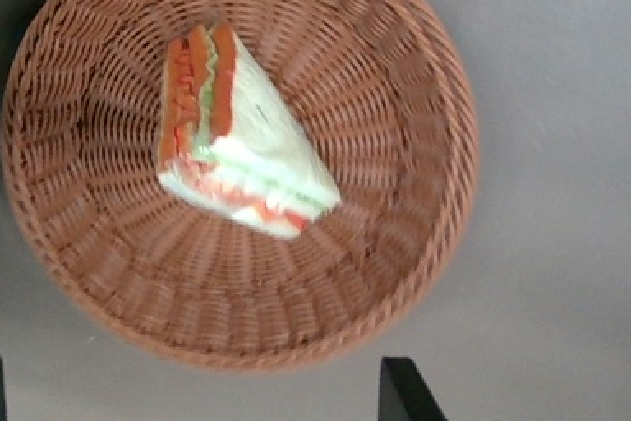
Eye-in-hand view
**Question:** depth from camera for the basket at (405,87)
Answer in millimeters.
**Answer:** 398

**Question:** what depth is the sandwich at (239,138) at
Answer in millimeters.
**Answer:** 310

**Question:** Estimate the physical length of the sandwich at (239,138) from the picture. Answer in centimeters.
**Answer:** 14.1

